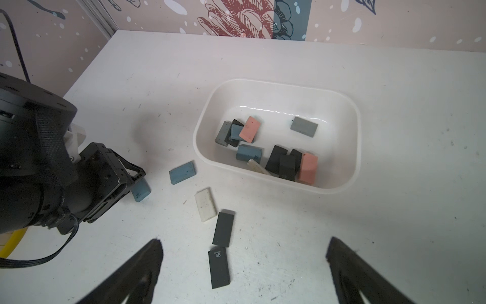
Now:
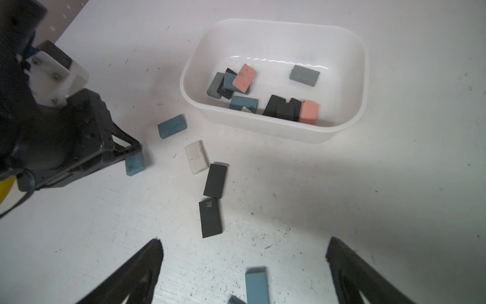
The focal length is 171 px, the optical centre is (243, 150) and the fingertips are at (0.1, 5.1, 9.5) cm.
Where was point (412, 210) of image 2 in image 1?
[406, 262]
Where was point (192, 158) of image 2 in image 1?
[201, 206]
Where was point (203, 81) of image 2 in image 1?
[212, 130]
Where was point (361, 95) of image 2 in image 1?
[355, 155]
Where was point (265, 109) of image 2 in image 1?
[269, 159]
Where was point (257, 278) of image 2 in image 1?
out of view
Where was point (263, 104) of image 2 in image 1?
[267, 153]
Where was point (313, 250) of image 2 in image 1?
[317, 302]
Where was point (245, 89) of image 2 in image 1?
[251, 140]
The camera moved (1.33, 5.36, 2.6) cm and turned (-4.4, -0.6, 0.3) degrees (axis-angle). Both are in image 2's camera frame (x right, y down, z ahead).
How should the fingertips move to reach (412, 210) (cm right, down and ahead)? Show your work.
Match in image 1: (406, 262)
Lens distortion: small, but non-square pixels can throw off triangulation
Depth by eye ≈ 21.3 cm
Right of the camera ≈ 21.2 cm
Down from the camera ≈ 7.0 cm
From the fingertips = (right, down, depth) − fingertips = (21.2, 7.0, 21.3) − (0.1, 5.1, 9.5) = (21.1, 1.9, 11.8) cm
Would the fingertips close on that exact spot? no
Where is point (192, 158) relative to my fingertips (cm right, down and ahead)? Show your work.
Match in image 1: (201, 206)
Lens distortion: small, but non-square pixels can throw off triangulation
Depth by eye ≈ 26.3 cm
Right of the camera = (x − centre x) × depth ÷ focal length = (192 − 243) × 26.3 ÷ 171 = -7.8 cm
Down from the camera = (y − centre y) × depth ÷ focal length = (158 − 150) × 26.3 ÷ 171 = 1.2 cm
From the fingertips = (right, down, depth) − fingertips = (-7.8, 1.2, 26.3) − (0.1, 5.1, 9.5) = (-7.9, -3.9, 16.8) cm
Would the fingertips close on that exact spot? no
